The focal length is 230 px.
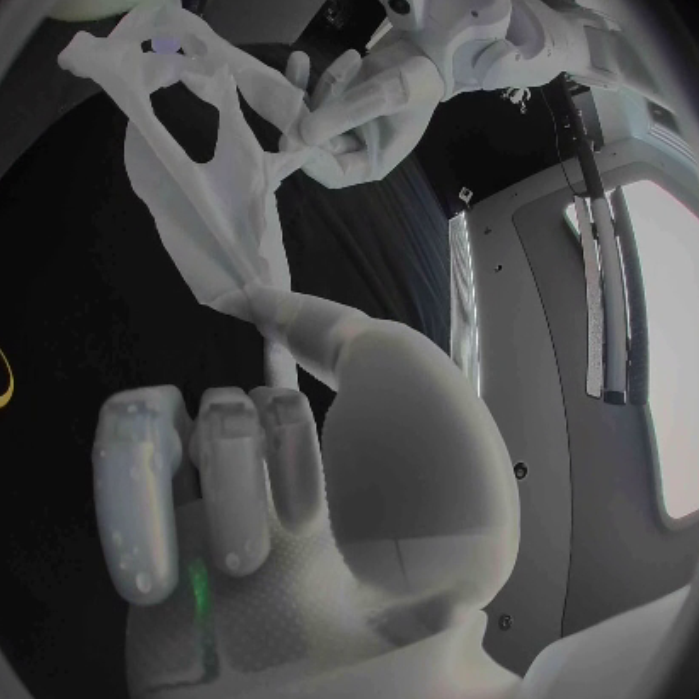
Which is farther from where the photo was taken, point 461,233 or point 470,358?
point 461,233

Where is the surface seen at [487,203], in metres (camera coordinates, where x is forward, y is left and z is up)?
(2.305, -1.667, 1.400)

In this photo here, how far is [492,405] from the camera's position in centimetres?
134.3

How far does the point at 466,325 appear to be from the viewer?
1.805 metres

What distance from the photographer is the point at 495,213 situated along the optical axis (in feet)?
6.989

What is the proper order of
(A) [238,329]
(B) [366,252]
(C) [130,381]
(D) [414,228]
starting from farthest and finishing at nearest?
(D) [414,228], (B) [366,252], (A) [238,329], (C) [130,381]

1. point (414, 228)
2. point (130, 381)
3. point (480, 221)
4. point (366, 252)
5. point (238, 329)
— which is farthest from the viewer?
point (480, 221)

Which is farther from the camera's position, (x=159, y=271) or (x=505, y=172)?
(x=505, y=172)

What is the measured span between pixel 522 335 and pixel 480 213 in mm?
1551

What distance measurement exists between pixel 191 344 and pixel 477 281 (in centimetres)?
221.2

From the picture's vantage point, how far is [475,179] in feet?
7.374

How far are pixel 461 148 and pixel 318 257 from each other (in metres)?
2.402

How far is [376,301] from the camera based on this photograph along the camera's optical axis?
42.10 inches

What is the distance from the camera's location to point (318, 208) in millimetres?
857

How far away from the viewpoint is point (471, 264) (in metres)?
2.087

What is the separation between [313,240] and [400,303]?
0.622 m

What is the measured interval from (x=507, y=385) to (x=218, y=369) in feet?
5.286

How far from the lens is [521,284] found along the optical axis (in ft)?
5.131

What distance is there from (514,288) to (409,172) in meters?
1.205

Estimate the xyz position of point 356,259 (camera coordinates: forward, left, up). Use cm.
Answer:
(99.6, -3.3, 32.1)

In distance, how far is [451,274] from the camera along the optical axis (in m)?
2.223

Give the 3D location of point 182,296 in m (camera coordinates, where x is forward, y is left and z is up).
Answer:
(0.411, 0.359, 0.098)

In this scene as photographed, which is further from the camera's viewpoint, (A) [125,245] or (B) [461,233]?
(B) [461,233]
